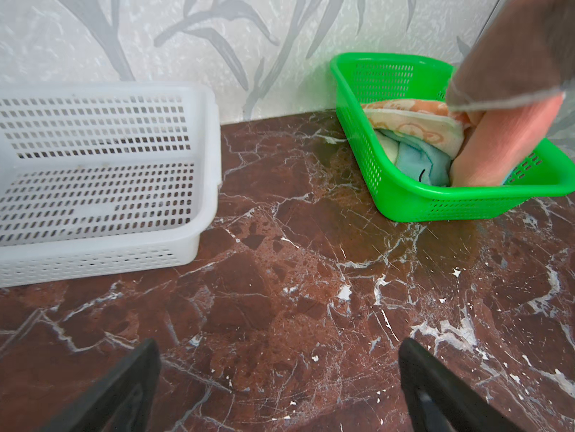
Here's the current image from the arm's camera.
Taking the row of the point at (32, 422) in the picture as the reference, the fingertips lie above it.
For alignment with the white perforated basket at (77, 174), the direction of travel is left.
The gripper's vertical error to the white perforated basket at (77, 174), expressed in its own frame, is 1.0 inches down.
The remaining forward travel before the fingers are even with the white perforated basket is 11.6 inches.
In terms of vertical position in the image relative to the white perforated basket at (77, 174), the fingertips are further down.
